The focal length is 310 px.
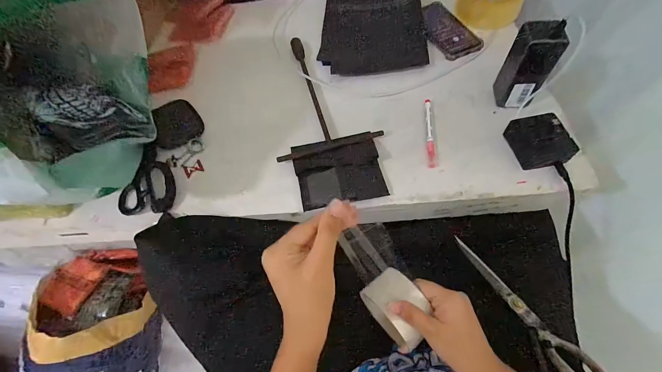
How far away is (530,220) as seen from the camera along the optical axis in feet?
1.631

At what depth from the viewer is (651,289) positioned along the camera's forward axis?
20.33 inches

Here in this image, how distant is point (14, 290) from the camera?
0.896 m

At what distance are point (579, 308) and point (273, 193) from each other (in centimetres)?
70.4

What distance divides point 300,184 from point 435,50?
39.0 centimetres

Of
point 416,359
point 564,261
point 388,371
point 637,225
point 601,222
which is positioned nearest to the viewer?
point 388,371

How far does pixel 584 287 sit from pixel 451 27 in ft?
2.023

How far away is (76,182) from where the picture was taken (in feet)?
1.321

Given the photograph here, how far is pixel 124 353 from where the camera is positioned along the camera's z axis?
2.356 ft

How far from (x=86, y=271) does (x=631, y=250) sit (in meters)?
1.155

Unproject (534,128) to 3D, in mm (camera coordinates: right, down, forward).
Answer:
(318, -90, 481)

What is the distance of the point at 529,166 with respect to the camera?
47.3cm

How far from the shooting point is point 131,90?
500 millimetres

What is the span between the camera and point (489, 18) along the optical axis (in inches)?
24.79

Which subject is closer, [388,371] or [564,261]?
[388,371]

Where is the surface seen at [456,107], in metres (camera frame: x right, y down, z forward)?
(0.221, -0.138, 0.541)

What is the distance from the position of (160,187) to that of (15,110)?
199mm

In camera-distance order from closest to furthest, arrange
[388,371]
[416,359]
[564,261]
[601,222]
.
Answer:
[388,371] < [416,359] < [564,261] < [601,222]

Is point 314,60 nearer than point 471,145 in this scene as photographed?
No

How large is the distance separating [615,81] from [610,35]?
97 mm

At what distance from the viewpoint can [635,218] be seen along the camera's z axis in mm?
534

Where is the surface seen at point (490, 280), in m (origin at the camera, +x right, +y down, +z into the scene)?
(0.227, 0.134, 0.438)

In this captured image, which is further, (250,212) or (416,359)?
(250,212)
